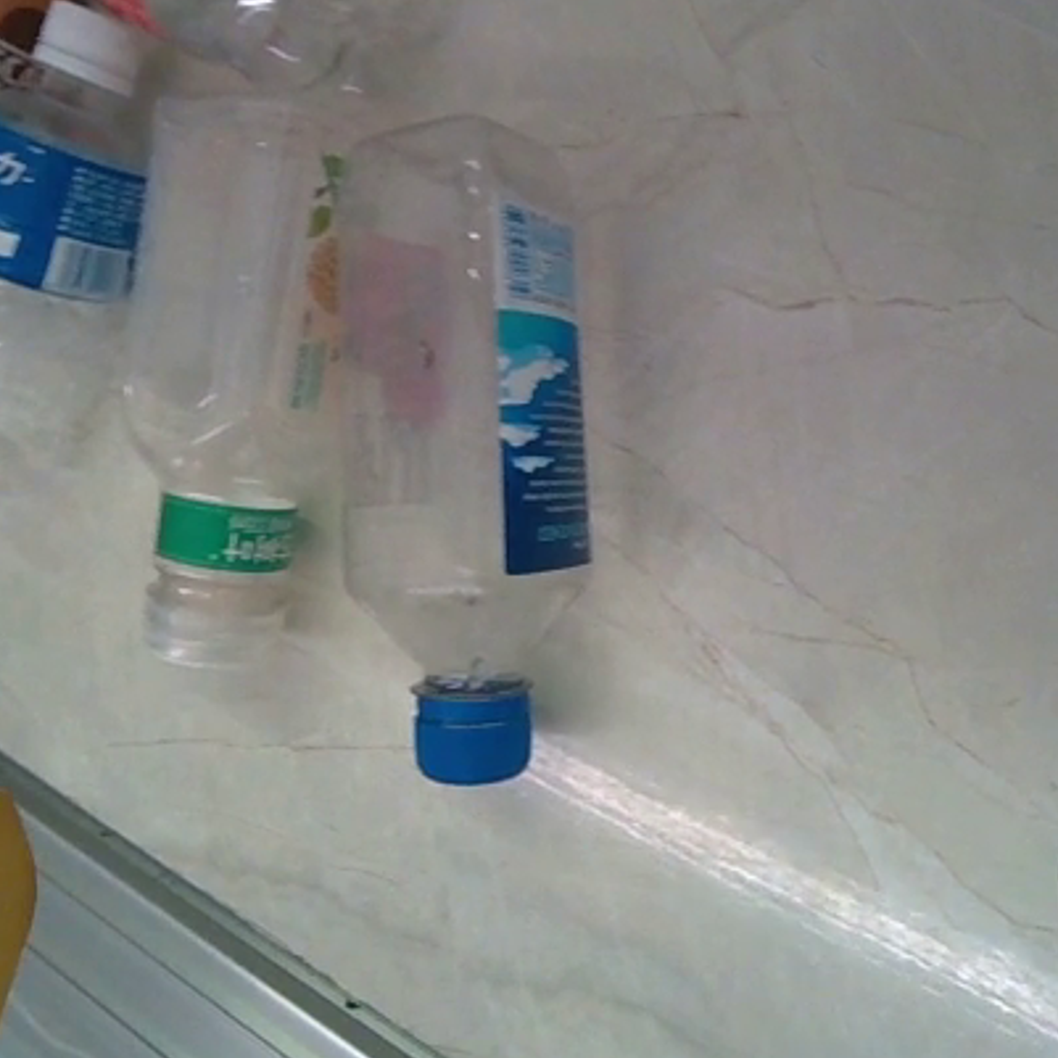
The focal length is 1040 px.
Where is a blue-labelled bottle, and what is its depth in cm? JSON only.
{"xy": [468, 547], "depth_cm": 24.1}
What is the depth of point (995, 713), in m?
0.235
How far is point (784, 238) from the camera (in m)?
0.261
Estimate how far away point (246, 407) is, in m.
0.280
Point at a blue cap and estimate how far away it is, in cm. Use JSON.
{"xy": [473, 718], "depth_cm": 25.5}
